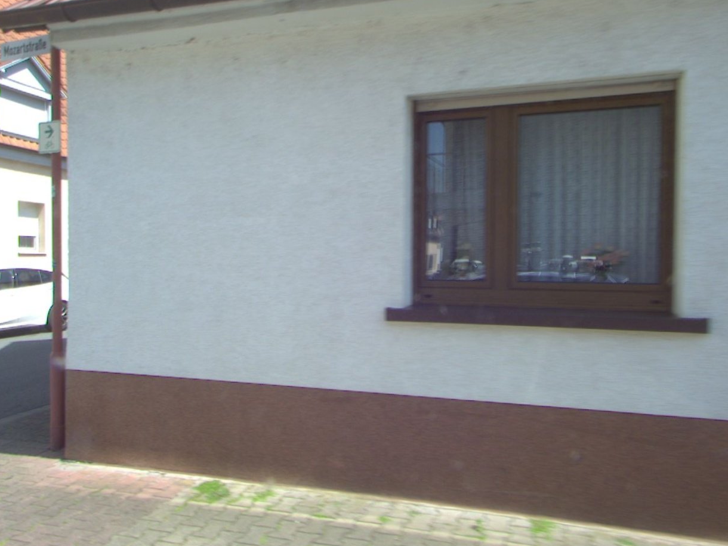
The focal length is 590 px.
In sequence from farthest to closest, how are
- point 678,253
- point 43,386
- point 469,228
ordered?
1. point 43,386
2. point 469,228
3. point 678,253

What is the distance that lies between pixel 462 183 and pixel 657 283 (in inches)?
55.3

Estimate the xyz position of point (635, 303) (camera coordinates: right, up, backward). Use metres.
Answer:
(1.61, -0.17, -3.49)

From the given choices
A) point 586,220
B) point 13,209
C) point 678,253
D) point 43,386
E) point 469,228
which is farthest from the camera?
point 13,209

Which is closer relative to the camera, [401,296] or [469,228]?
[401,296]

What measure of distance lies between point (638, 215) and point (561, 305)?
804 mm

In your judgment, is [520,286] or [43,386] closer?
[520,286]

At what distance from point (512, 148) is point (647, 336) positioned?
1333mm

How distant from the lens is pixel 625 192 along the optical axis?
382 cm

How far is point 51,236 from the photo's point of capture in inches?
621

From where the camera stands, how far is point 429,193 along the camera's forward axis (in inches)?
155

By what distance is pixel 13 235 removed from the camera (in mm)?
14707

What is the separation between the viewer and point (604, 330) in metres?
3.25

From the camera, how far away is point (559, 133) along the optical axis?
3.87m

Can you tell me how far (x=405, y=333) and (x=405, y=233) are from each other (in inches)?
24.1

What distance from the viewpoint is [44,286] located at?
1256 cm

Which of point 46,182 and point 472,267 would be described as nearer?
point 472,267

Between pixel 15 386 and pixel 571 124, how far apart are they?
6889 millimetres

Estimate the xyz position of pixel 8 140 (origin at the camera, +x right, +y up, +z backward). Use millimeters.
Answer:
(-8732, 3136, -14337)

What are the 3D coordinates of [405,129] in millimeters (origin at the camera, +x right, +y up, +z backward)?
(270, 875, -3704)

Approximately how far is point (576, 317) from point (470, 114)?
140cm

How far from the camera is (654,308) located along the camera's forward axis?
3.46m

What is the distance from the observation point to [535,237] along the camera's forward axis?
12.9 ft
